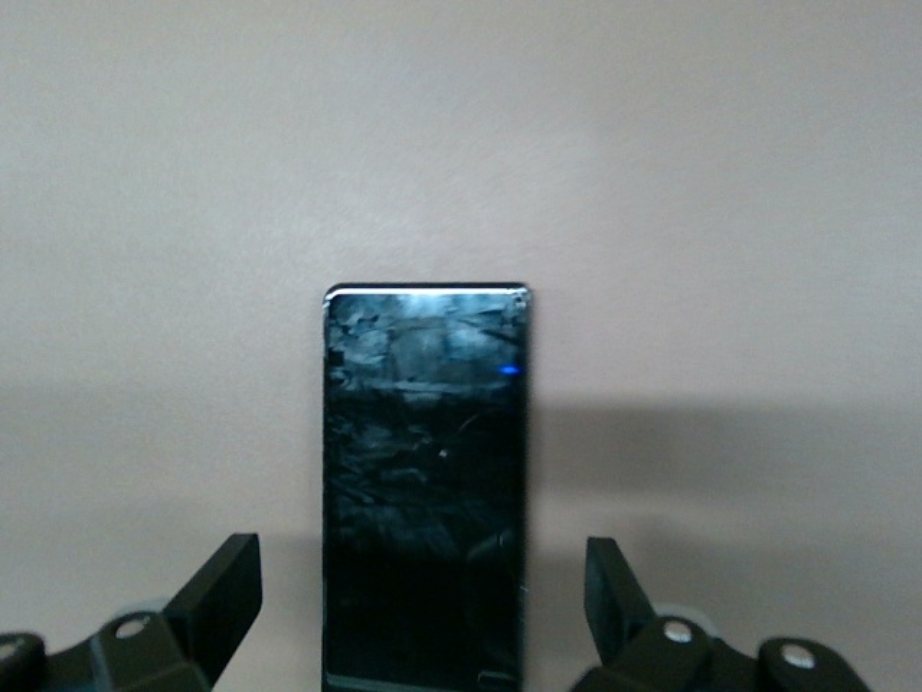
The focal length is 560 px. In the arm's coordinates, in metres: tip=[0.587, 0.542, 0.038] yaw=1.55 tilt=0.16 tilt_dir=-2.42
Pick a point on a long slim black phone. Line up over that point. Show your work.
Long slim black phone: pixel (425, 477)
Spot straight below the gripper: (443, 516)
Offset right in the image ≈ -0.006 m
Offset up in the image ≈ 0.014 m
Image right, in the arm's axes = (cos(yaw), sin(yaw)) = (cos(1.55), sin(1.55)) = (0.021, 1.000)
Image up, in the arm's axes = (-sin(yaw), cos(yaw)) = (-1.000, 0.021)
Move = offset right × image right + offset up × image up = -0.006 × (0.021, 1.000) + 0.014 × (-1.000, 0.021) = (-0.014, -0.006) m
New position = tip + move = (0.587, 0.542) + (-0.014, -0.006) = (0.573, 0.536) m
Length of the move = √((-0.014)² + (-0.006)²) = 0.015 m
Lined up before the move (within 0.02 m)? 0.015 < 0.02, so yes
